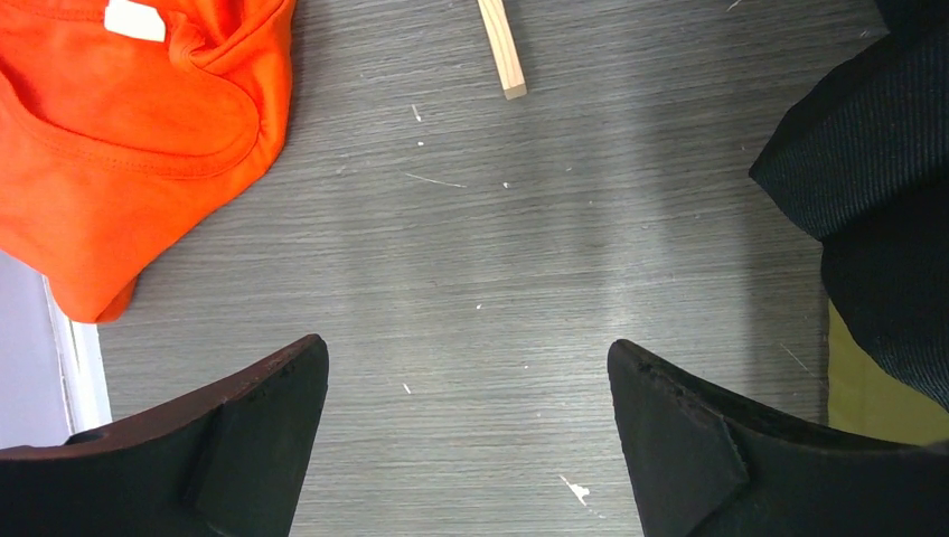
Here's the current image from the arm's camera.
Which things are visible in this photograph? Visible are an orange cloth item with a white label, a wooden stick, black ribbed fabric, an olive-yellow item, a pale lilac and white item, and two dark gripper fingers above a grey wood-grain surface.
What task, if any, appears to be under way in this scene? The gripper is open and holds nothing visible, so the specific task cannot be determined from this photograph alone.
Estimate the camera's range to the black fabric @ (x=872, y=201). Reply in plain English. In this image, the depth of the black fabric @ (x=872, y=201) is roughly 11.4 centimeters.
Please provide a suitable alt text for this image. An open gripper over a scuffed grey wood-grain surface, with assorted items around the edges of the view.
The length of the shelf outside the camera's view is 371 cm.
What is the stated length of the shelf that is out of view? The stated length of the shelf is 371 cm.
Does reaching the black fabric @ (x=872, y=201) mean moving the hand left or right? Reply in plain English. With the gripper as reference, the black fabric @ (x=872, y=201) sits to the right.
